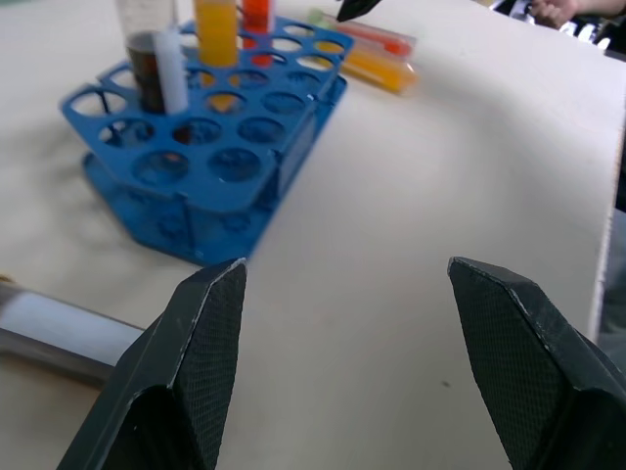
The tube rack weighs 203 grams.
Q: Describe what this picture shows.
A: A gripper's two dark fingers reach over a pale table with a blue rack holding tubes of coloured contents, and more tubes lying on the table.
Q: please estimate depth for the spot at (128, 152)
A: 20.2 cm.
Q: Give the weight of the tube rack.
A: 203 grams.
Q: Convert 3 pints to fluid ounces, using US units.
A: 48 fluid ounces.
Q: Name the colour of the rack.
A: Blue.
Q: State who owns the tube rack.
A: Can't tell from the photo.
